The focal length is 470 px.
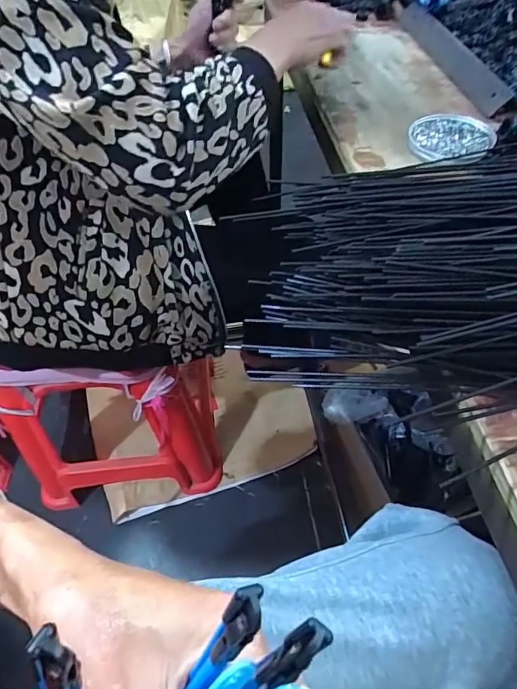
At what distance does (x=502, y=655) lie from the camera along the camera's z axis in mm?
298

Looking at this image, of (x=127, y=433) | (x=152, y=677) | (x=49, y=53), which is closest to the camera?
(x=152, y=677)

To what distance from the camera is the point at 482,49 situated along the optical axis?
63.1cm

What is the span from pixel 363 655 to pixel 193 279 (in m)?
0.440

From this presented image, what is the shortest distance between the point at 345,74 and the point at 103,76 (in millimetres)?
364

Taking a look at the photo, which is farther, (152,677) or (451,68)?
(451,68)

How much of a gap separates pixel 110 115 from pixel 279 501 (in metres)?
0.863

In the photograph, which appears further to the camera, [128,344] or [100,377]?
[100,377]

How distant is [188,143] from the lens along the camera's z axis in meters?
0.407

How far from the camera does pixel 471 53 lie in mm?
626

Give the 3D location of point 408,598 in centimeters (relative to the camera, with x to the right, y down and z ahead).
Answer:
(9.8, 16.7, 31.0)

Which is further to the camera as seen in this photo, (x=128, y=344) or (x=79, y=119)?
(x=128, y=344)

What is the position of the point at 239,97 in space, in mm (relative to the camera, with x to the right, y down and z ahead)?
(-18, -230, 440)

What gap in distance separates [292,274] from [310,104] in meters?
0.224

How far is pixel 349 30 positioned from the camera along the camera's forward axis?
22.58 inches

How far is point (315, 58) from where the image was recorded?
0.537m

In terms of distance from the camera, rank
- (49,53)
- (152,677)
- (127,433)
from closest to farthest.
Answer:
(152,677) → (49,53) → (127,433)

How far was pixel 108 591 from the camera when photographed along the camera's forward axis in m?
0.190

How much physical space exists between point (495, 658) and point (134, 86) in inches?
18.86

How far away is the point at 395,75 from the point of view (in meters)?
0.636

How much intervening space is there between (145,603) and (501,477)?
0.230 meters

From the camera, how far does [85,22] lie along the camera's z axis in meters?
0.365

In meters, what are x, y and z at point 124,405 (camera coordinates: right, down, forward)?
(-0.333, 0.152, 1.173)
